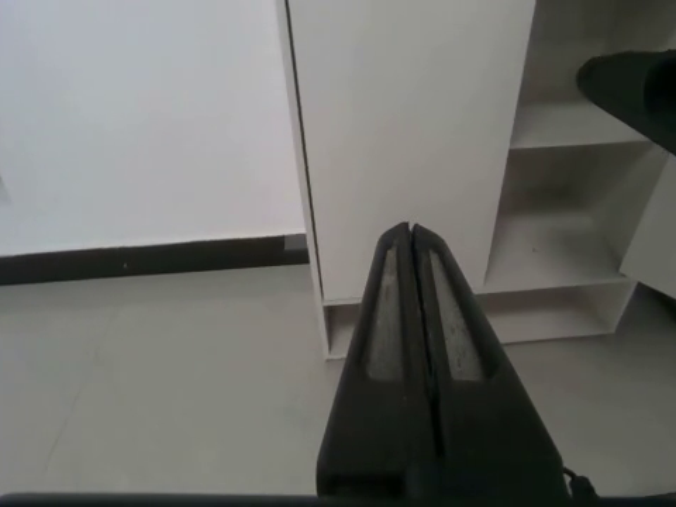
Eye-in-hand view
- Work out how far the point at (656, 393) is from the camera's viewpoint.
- Approximately 0.597 m.
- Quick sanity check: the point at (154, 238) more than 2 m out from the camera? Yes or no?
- No.
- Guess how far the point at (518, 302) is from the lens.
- Approximately 0.705 m.
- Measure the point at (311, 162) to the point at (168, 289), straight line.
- Approximately 0.442 m.
